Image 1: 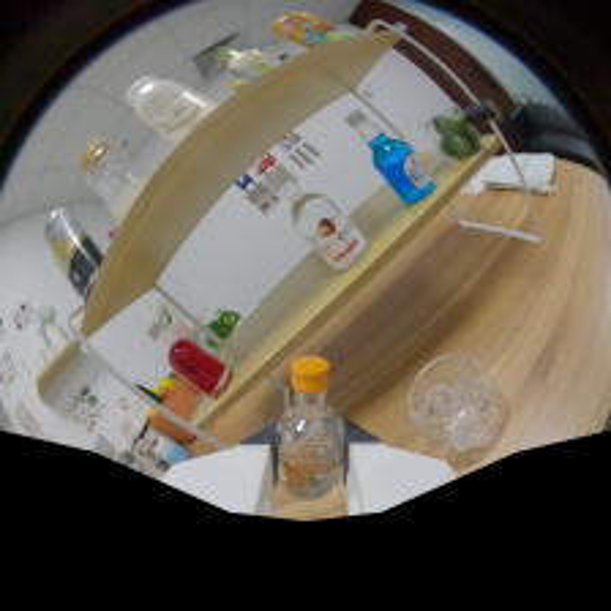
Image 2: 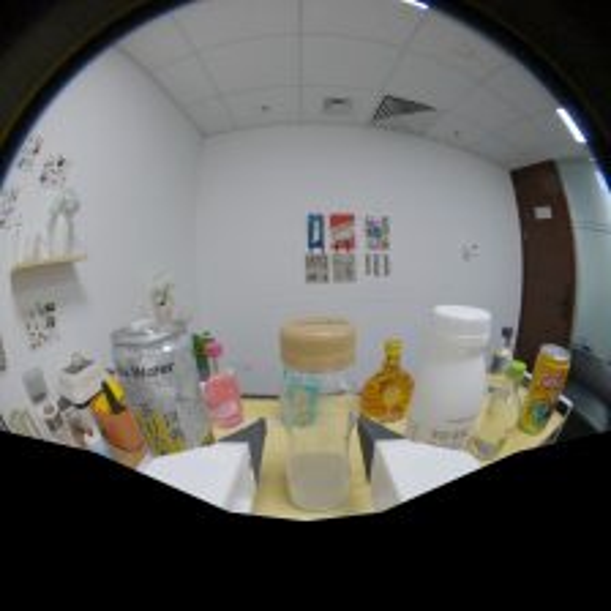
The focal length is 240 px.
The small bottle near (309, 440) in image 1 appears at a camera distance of 92 mm.
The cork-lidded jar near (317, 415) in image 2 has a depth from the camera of 107 mm.
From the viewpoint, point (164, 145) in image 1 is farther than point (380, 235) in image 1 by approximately 1294 mm.
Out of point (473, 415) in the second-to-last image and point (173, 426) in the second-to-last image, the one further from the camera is point (173, 426) in the second-to-last image.
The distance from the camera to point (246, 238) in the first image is 1903 mm.
